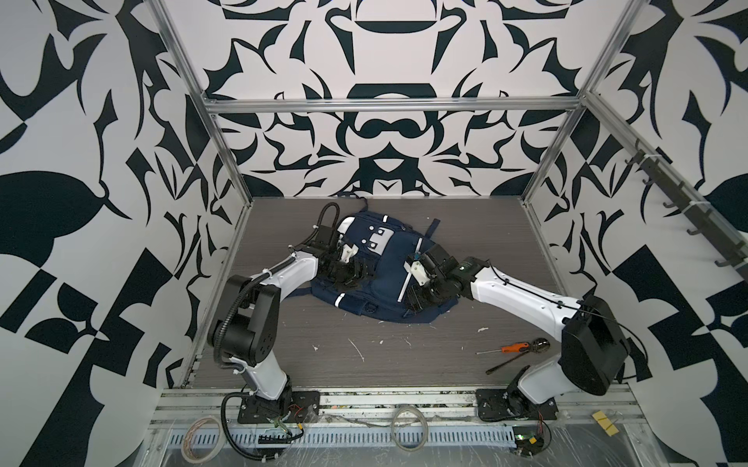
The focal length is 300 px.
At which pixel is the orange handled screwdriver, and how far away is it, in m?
(508, 349), 0.835 m
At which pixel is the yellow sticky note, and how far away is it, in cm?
(605, 422), 72.1 cm
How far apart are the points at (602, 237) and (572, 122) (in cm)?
40.0
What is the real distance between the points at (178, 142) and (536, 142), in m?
1.197
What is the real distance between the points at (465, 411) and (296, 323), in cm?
52.4
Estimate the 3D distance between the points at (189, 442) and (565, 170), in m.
1.375
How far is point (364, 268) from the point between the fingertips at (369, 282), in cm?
9.2
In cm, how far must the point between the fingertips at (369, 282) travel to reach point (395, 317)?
12.7
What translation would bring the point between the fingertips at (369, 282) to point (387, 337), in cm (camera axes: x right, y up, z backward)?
5.2, -15.8, 1.9
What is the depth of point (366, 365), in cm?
82.9
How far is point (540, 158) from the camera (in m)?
1.151
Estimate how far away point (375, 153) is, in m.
1.134
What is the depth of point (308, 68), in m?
0.888
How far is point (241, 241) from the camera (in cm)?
113.0
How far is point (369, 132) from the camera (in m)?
1.066
